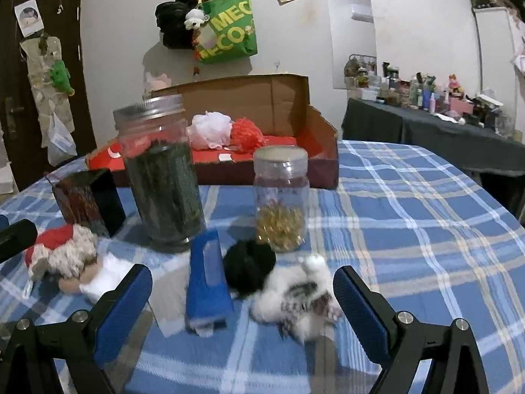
(1) Measure the width of the black pompom at pixel (250, 261) from the image.
Solution: Somewhere near 3.1 centimeters.
(2) Tell me which of the tall dark-filled jar at pixel (152, 127) and the red pom-pom at pixel (246, 136) sits nearer to the lens.
Solution: Closer: the tall dark-filled jar
(3) Determine whether the cardboard box at pixel (275, 102) or the small white plush animal at pixel (196, 17) is closer to the camera.
Solution: The cardboard box is the nearer one.
